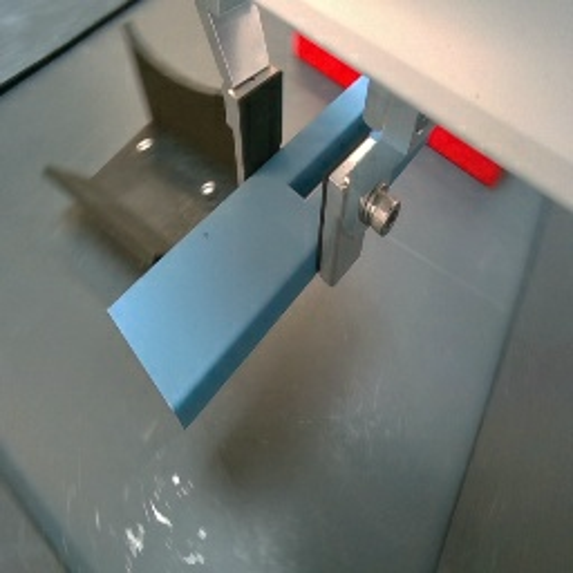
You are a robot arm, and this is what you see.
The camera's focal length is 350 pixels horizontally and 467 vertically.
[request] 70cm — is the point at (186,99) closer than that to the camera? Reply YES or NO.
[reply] YES
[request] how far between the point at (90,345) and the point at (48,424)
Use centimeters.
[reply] 4.3
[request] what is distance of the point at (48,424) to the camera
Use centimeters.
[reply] 21.6
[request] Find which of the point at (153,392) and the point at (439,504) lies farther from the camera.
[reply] point at (153,392)
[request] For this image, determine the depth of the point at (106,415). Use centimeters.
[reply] 21.8
